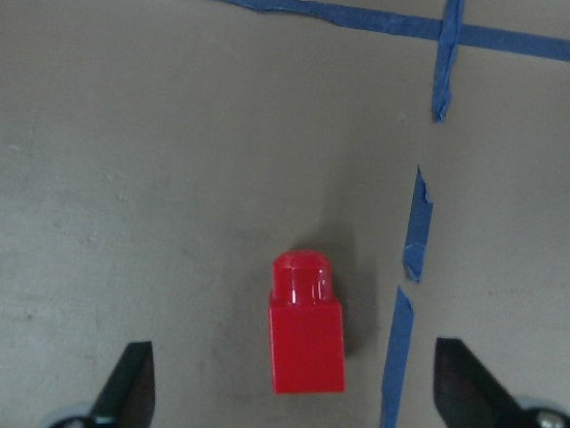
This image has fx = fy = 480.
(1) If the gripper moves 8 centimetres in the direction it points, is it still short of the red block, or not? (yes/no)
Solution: no
